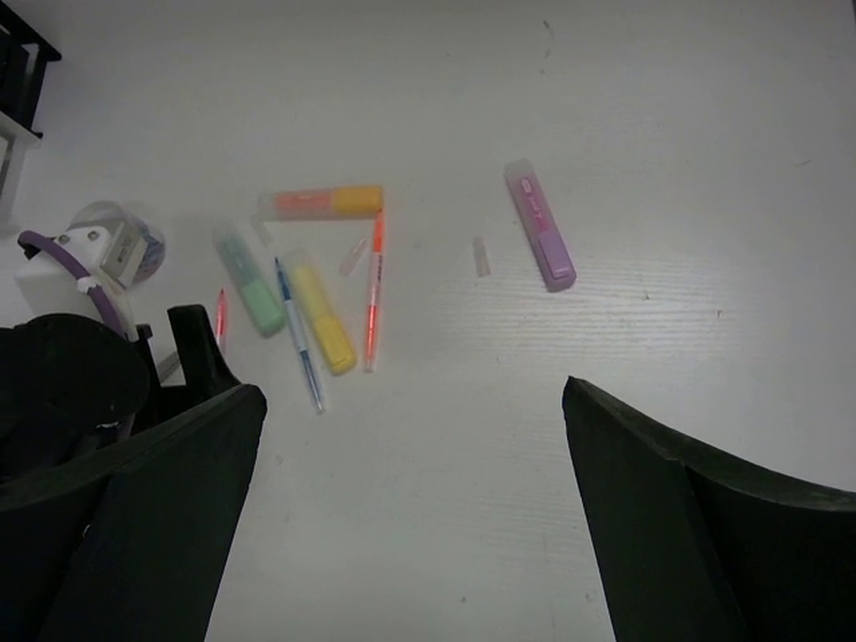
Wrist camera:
**Sweeping your eyes across this photo in one direction, from which side, right or left, should you start so that the pink marker @ column 539, row 244 is seen before the orange marker @ column 321, row 201?**
right

**Without any mirroring error, which side of the gripper does the pink marker @ column 539, row 244 show up on in the camera image, right or left?**
right

